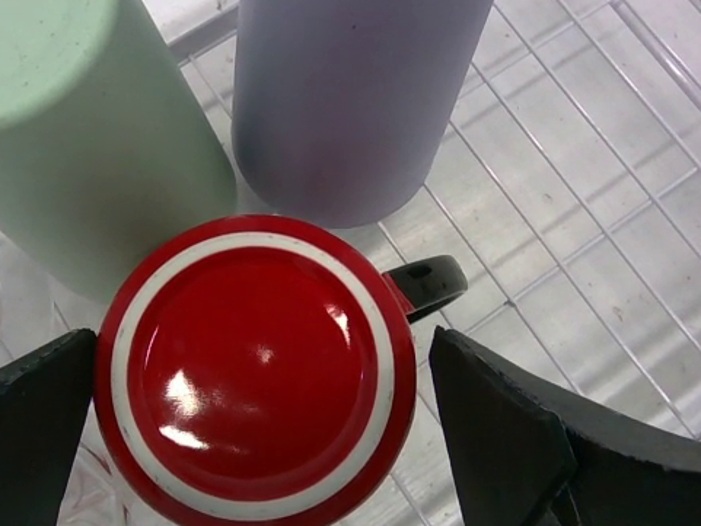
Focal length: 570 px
Question: How much distance separates the camera from the red mug in cm? Use a full sentence.
Answer: From the viewpoint of this photo, the red mug is 14 centimetres away.

Question: Along the gripper's forward direction, how far do the fingertips have left to the dish rack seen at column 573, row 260 in cm? Use a full sentence.
Answer: The approach depth from the fingertips to the dish rack is about 11 centimetres.

Question: I need to line up with the dish rack. How far sideways in cm? Use a full sentence.
Answer: Measured sideways from the fingers, the position of the dish rack is 15 centimetres right.

Question: Which side of the fingers is the green tumbler seen at column 6, row 86 on, and how far over in cm? Use a full sentence.
Answer: The side offset from the fingertips to the green tumbler seen at column 6, row 86 works out to 5 centimetres left.

Question: How much approach distance remains between the fingertips and the green tumbler seen at column 6, row 86 in cm? Use a full sentence.
Answer: Only counting the approach direction, the green tumbler seen at column 6, row 86 is forward of the fingertip plane by 2 centimetres.

Question: Is the lavender tumbler seen at column 369, row 70 on the left or right of the gripper as seen in the photo? Use a full sentence.
Answer: Aligning the TCP with the lavender tumbler seen at column 369, row 70 requires a shift to the right.

